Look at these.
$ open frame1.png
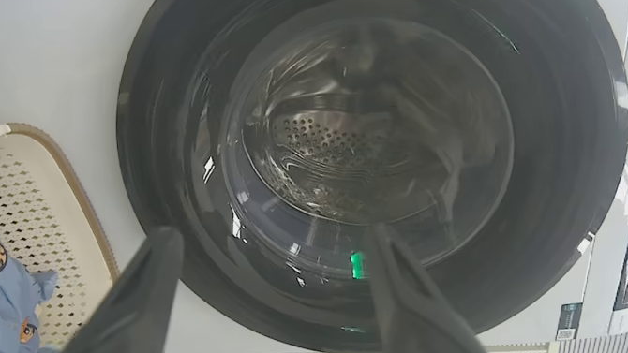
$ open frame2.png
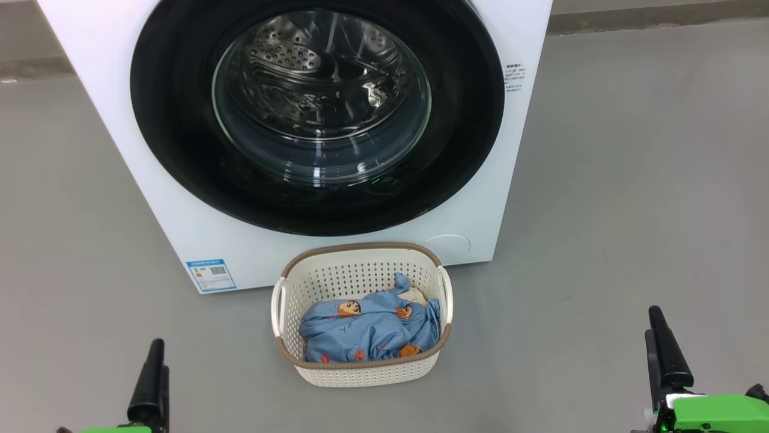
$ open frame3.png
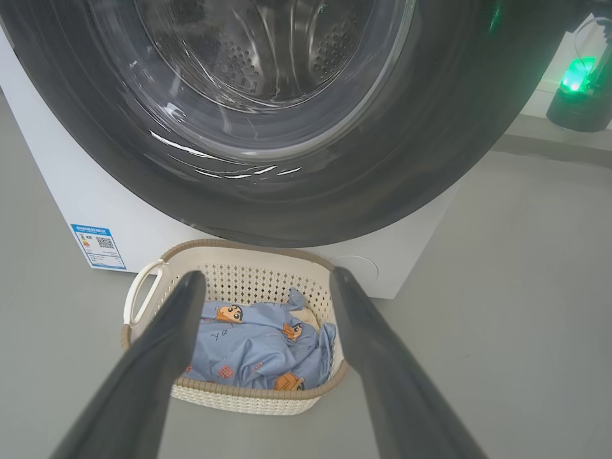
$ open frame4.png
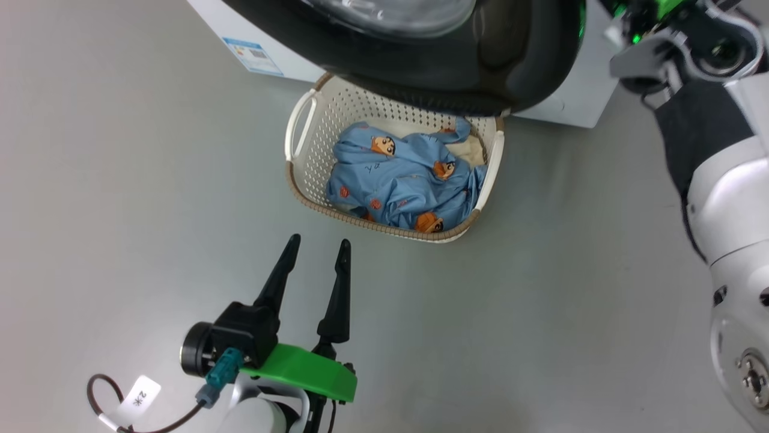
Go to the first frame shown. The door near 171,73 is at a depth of 39.8 cm.
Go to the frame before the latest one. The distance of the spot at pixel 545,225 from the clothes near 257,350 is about 85.9 cm.
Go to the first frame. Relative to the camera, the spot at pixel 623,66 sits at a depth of 39.3 cm.
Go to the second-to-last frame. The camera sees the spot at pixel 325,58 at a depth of 34.7 cm.
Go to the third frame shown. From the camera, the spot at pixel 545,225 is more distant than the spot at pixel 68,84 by 58.2 cm.
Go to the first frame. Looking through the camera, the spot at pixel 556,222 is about 47.2 cm away.
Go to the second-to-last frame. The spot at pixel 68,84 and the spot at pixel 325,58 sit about 27.5 cm from each other.
